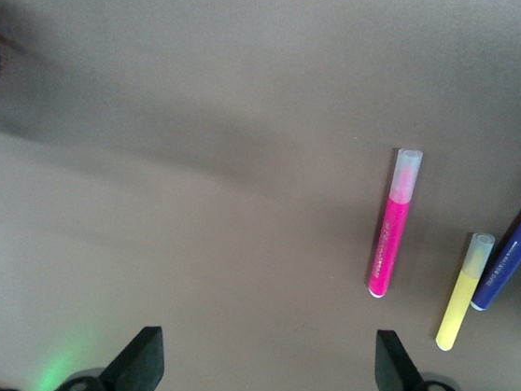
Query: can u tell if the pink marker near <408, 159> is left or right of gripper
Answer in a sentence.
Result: The side of the gripper that the pink marker near <408, 159> is on is the right.
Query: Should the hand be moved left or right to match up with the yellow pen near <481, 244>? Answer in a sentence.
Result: Compared with the jaws, the yellow pen near <481, 244> is off to the right.
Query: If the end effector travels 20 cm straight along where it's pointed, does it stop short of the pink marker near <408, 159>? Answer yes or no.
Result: No.
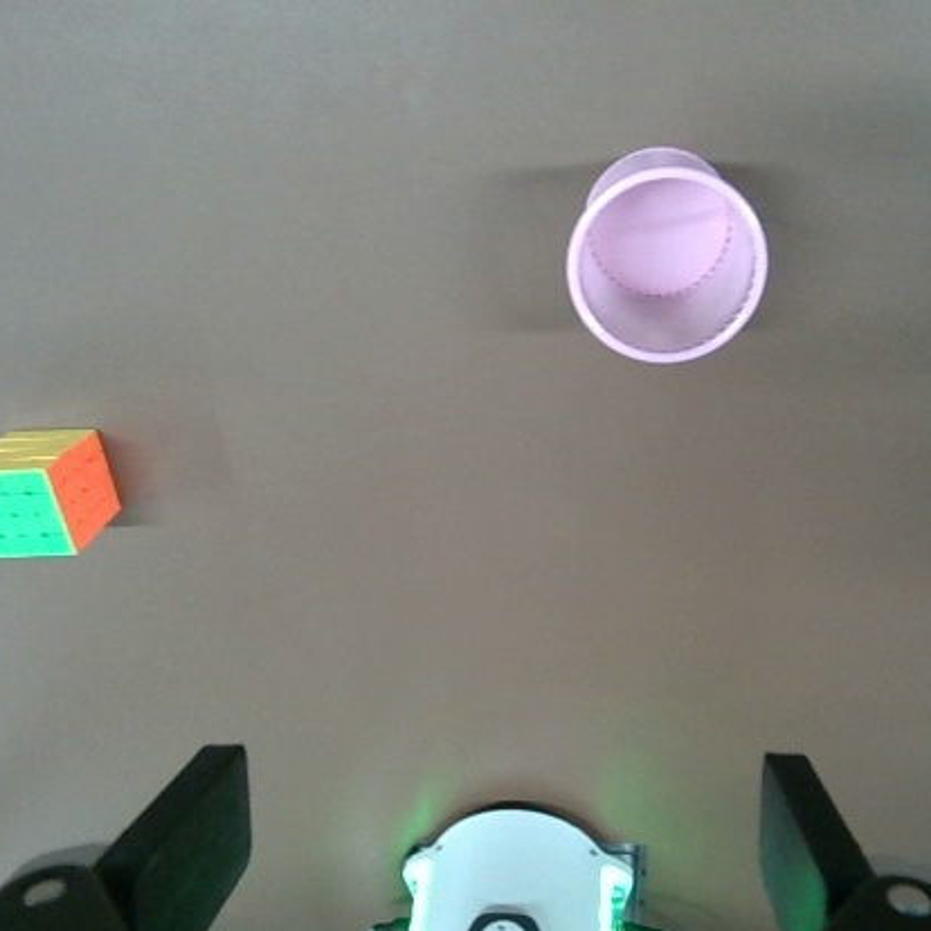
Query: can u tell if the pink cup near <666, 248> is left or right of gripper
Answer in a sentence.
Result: The side of the gripper that the pink cup near <666, 248> is on is the right.
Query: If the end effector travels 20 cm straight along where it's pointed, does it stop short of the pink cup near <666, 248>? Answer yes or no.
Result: Yes.
